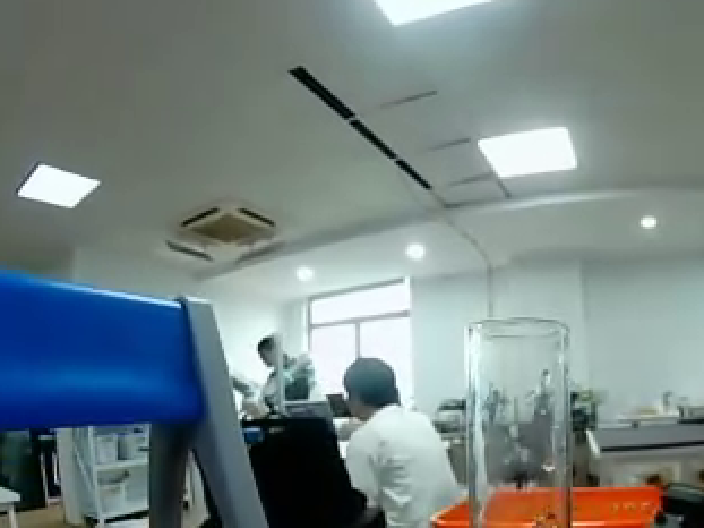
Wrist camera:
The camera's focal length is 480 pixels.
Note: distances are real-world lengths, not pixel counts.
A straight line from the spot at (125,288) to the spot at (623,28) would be 15.2 feet long.
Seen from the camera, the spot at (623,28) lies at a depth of 6.2 feet.
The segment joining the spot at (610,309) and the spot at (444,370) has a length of 6.5 feet.
